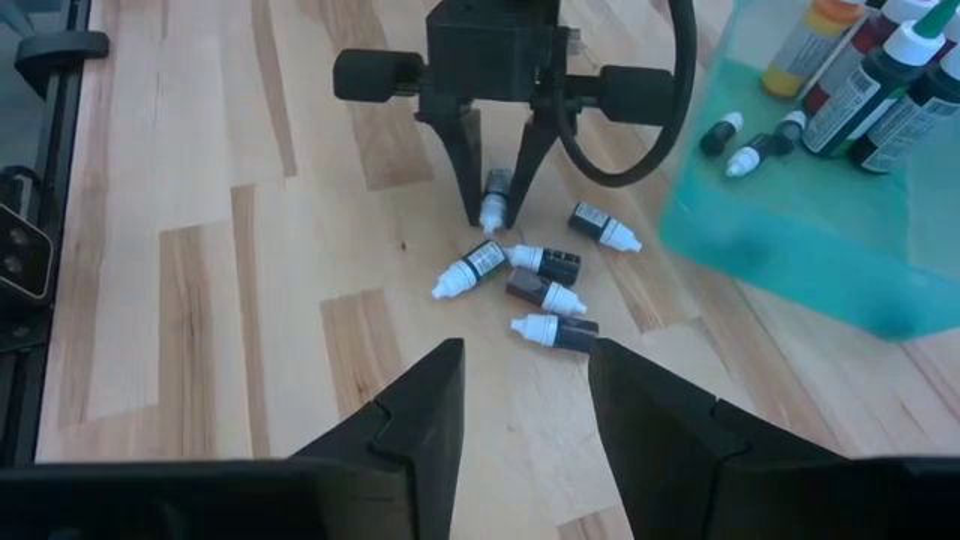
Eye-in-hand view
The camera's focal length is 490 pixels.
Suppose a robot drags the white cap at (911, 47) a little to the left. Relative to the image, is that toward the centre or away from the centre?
Toward the centre
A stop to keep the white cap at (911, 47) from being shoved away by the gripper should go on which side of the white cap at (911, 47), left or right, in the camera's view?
Right
